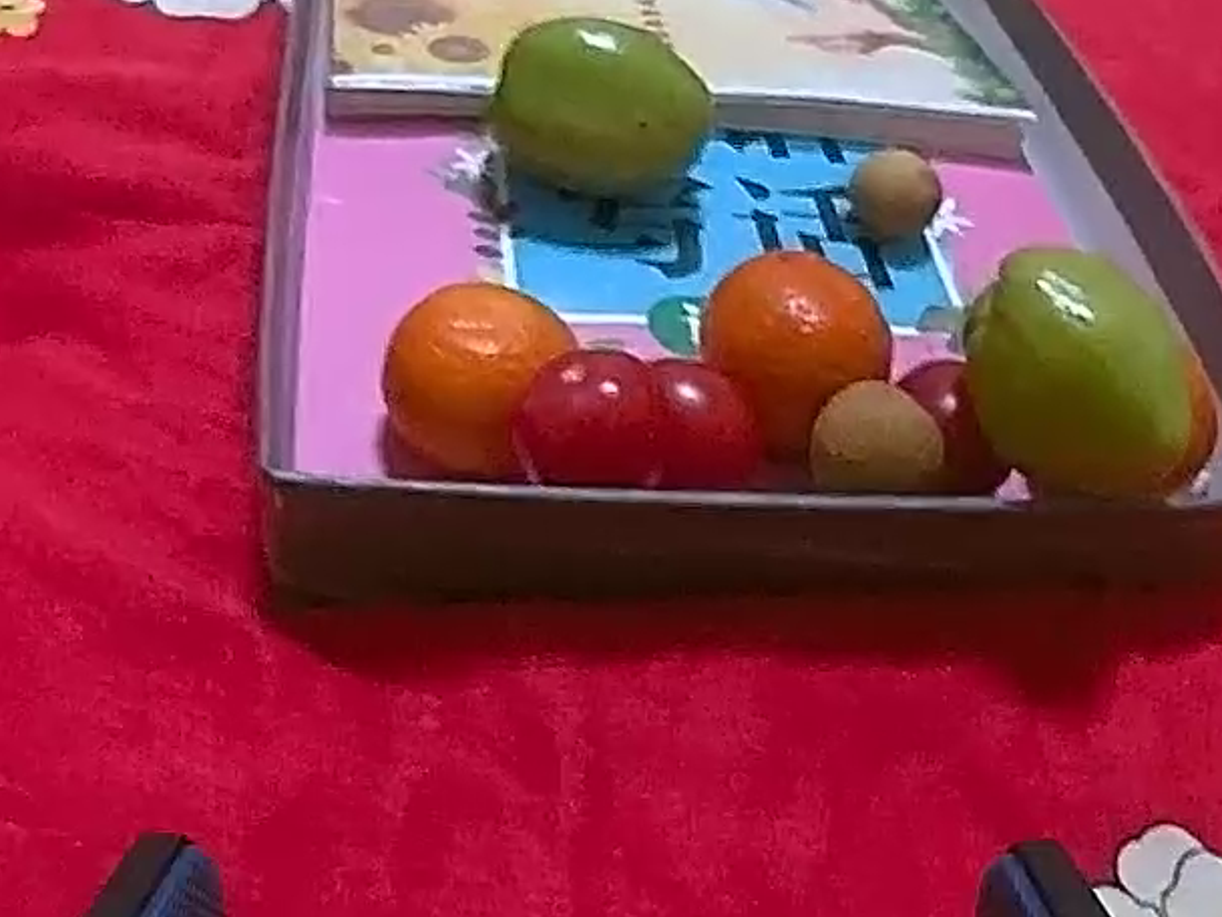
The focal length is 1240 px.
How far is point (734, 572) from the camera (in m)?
0.234
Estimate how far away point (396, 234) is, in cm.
28.3
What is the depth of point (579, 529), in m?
0.216
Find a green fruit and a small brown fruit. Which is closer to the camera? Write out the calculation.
Green fruit: pixel (597, 109), depth ≈ 27.3 cm
Small brown fruit: pixel (877, 445), depth ≈ 22.3 cm
Depths: 22.3 < 27.3
Closer to the camera: small brown fruit
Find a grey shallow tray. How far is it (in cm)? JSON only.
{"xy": [340, 535], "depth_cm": 21.2}
